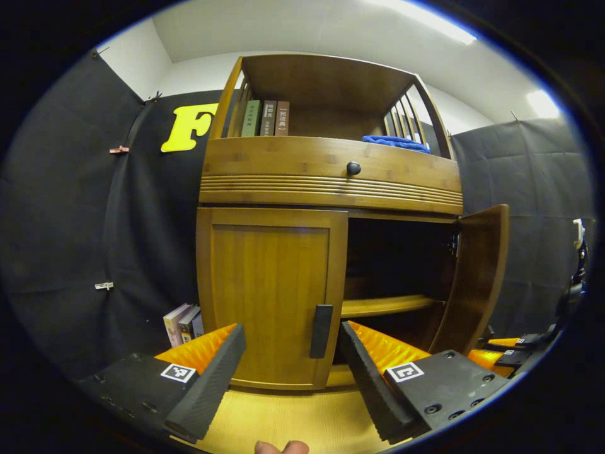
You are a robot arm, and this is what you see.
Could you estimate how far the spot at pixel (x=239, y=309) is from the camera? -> Its depth is about 13.7 in.
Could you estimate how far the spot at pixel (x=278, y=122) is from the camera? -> Its depth is about 22.8 in.
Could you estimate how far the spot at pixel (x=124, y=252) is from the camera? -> Its depth is about 25.9 in.
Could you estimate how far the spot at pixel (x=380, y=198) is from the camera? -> Its depth is about 13.9 in.
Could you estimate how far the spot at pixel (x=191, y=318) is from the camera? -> Its depth is about 19.5 in.
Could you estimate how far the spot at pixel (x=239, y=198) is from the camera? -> Its depth is about 13.6 in.
